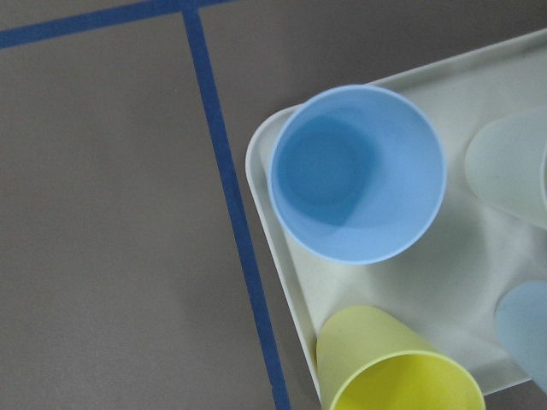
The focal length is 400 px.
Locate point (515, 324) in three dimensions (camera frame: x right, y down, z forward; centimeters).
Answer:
(15.1, 7.3, 24.7)

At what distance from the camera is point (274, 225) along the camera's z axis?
0.247 metres

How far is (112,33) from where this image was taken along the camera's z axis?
23.2cm

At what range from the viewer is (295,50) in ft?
0.790

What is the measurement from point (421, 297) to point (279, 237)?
105mm

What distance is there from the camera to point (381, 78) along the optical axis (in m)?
0.246

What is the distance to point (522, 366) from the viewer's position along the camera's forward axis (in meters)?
0.238

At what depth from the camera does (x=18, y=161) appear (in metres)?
0.238

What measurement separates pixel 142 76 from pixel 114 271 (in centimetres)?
12.1

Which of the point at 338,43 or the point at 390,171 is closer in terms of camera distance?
the point at 390,171

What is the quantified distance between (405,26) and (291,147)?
10.2 centimetres

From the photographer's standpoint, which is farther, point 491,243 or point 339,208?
point 491,243

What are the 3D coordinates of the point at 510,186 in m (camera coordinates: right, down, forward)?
(0.121, -0.011, 0.203)

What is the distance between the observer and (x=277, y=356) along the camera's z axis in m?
0.263

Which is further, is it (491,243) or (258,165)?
(491,243)

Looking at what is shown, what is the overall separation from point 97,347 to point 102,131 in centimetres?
13.7

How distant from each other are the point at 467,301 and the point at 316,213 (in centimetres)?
12.3

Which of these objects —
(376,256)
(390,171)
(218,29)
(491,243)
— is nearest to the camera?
(376,256)

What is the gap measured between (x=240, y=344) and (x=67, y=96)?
0.612 ft

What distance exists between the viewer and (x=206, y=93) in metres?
0.240

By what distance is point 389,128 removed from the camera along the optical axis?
19.7 centimetres

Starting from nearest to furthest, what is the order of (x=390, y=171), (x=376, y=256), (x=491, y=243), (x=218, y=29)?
(x=376, y=256) < (x=390, y=171) < (x=218, y=29) < (x=491, y=243)

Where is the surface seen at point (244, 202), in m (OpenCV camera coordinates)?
(-0.018, -0.003, 0.249)
